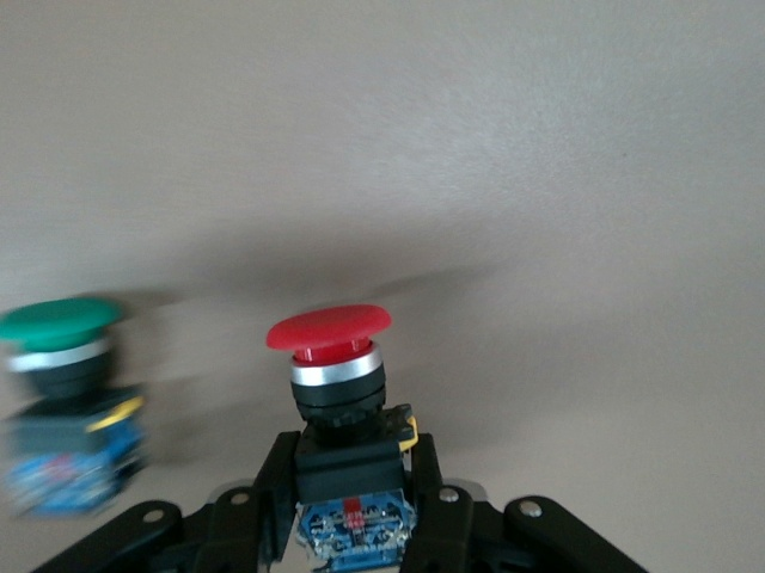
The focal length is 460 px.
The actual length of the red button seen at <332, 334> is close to 3.8cm.
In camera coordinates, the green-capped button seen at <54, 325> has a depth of 17.1cm.
